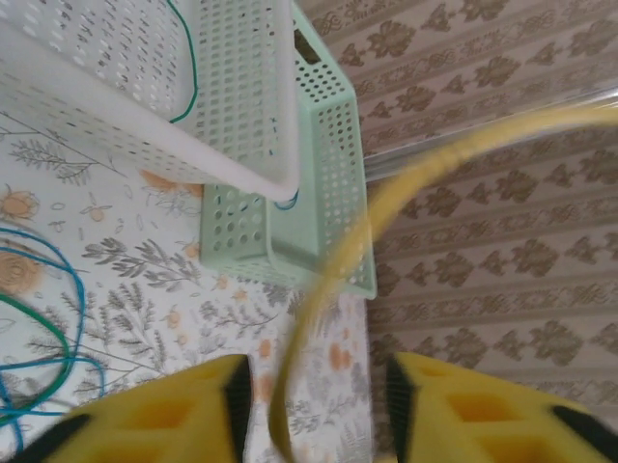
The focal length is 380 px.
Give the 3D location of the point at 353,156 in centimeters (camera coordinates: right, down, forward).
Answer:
(6.3, -11.4, 56.7)

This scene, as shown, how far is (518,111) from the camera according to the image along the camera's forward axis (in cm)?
70.3

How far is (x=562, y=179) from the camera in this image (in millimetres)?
659

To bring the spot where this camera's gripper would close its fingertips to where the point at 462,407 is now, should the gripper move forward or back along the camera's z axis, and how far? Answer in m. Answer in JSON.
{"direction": "back", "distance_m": 0.023}

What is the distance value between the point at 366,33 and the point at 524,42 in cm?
24.4

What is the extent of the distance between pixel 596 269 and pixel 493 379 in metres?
0.66

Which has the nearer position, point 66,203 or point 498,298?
point 66,203

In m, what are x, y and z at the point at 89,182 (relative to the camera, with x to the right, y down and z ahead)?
(-0.155, -0.034, 0.259)

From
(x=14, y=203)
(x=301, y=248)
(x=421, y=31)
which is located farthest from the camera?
(x=421, y=31)

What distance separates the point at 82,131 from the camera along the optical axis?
226 mm

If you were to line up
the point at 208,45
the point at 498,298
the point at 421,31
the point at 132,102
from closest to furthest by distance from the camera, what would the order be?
the point at 132,102
the point at 208,45
the point at 421,31
the point at 498,298

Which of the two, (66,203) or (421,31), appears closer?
(66,203)

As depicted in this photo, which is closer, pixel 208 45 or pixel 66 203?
pixel 66 203

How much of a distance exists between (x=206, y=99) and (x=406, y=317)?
0.53m

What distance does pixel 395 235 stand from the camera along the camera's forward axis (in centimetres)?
77.8

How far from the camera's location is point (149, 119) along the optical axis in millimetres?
180

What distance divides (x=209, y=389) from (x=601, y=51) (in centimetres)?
76.1

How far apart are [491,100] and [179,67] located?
0.56 m

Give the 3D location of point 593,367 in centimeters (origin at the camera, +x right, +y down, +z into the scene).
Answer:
(41.1, 19.8, 54.5)

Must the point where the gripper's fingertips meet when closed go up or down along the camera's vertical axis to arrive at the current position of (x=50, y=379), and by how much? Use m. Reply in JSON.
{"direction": "down", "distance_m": 0.051}

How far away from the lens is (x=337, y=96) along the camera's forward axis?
1.969 feet

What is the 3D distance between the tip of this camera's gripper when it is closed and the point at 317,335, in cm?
42.9

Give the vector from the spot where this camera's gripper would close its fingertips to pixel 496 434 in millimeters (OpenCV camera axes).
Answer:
(27, -3, -36)

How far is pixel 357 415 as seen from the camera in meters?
0.57

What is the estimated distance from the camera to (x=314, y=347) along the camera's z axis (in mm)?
495

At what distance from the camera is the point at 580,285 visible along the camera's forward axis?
0.59m

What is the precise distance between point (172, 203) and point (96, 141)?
0.09 meters
